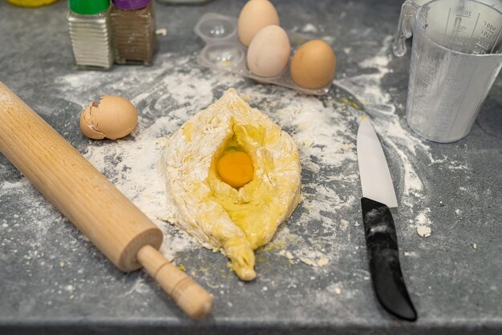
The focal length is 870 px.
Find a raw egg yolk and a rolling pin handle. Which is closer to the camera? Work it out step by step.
Raw egg yolk: at (235, 168), depth ≈ 79.7 cm
Rolling pin handle: at (176, 283), depth ≈ 68.6 cm
Comparison: 68.6 < 79.7
Answer: rolling pin handle
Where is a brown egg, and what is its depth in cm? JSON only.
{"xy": [108, 118], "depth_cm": 83.3}
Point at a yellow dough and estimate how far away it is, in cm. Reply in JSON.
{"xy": [226, 201], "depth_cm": 78.3}
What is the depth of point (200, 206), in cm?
76.6
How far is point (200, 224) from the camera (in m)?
0.76
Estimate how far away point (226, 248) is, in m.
0.74
